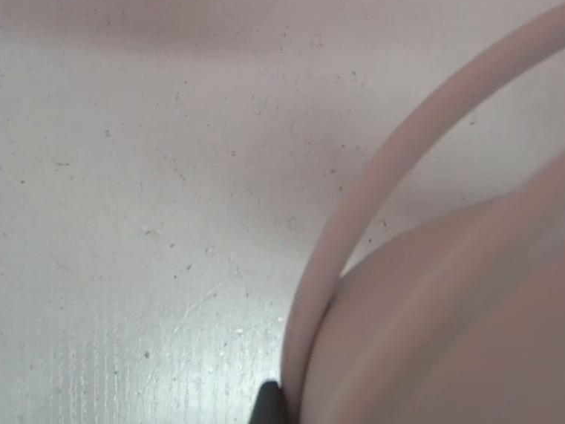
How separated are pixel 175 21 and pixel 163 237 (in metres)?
0.066

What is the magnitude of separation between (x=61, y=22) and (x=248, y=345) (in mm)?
117

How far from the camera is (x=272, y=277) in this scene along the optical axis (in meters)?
0.178

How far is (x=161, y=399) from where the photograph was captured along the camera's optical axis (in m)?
0.187

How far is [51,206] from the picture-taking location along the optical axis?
16.1 centimetres

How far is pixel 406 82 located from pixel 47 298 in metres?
0.136

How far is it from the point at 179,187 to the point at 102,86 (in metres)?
0.038

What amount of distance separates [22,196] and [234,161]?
0.067 metres

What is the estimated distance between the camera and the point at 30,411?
0.595ft

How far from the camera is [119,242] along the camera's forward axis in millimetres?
167

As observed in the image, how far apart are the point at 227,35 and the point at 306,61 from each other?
0.026 meters

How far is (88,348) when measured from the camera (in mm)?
177

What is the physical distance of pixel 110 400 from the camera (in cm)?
18.4

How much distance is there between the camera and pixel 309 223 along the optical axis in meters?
0.174

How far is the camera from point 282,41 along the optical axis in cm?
15.3

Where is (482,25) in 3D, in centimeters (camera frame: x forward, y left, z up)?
(16.0, -6.8, 5.9)

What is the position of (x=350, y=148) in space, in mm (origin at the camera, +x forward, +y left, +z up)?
(167, -23, 21)

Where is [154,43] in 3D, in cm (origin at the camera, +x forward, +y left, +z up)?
(14.9, 3.9, 4.9)
